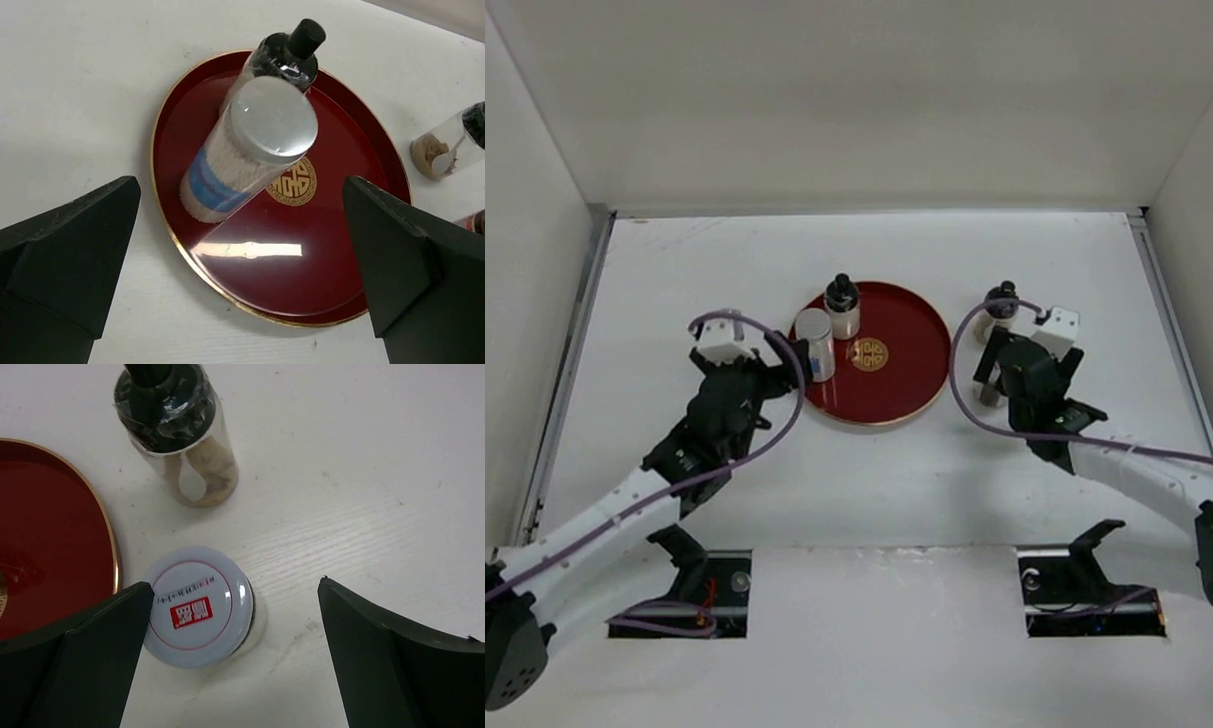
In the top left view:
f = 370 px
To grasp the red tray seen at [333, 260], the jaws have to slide right.
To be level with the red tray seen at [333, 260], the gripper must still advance 62 millimetres.
